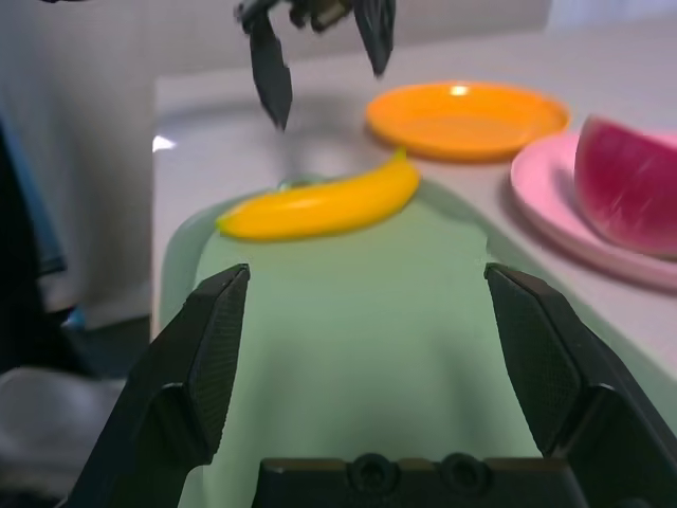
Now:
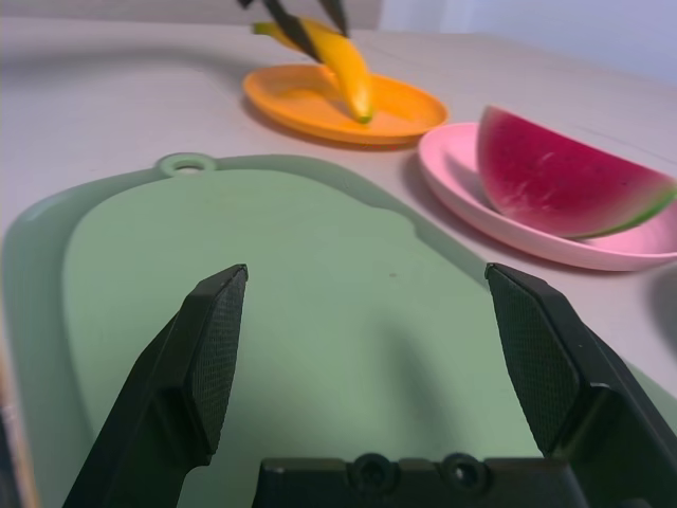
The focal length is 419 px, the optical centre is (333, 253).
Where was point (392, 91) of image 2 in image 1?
[517, 101]
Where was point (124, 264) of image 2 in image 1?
[232, 261]
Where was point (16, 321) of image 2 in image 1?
[162, 295]
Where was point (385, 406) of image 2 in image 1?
[394, 393]
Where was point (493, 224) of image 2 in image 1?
[574, 240]
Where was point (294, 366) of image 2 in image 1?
[331, 350]
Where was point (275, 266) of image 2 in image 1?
[342, 269]
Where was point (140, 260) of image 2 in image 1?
[243, 259]
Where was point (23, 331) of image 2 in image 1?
[164, 303]
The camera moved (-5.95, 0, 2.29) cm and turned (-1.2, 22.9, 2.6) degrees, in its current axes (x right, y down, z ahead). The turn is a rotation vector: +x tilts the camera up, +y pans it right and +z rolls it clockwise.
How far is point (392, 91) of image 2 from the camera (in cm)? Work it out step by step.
In image 1: (517, 101)
Lens distortion: small
Without the rotation = (517, 101) rotated by (1.2, -22.9, -2.6) degrees = (333, 100)
Disparity in x = 333 − 392 = -59 px
Pixels from centre = 333 − 333 = 0 px
Depth = (focal length × move right − pixels from centre × move ahead) / disparity = (419 × (-5.95) − 0 × 2.29) / (-59) = (-2493.05 − 0) / (-59) = -2493.05 / (-59) = 42.3 cm
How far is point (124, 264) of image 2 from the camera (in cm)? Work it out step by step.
In image 1: (232, 261)
Lens distortion: small
Without the rotation = (232, 261) rotated by (1.2, -22.9, -2.6) degrees = (24, 263)
Disparity in x = 24 − 124 = -100 px
Pixels from centre = 24 − 333 = -309 px
Depth = (focal length × move right − pixels from centre × move ahead) / disparity = (419 × (-5.95) − (-309) × 2.29) / (-100) = (-2493.05 − (-707.61)) / (-100) = -1785.44 / (-100) = 17.9 cm
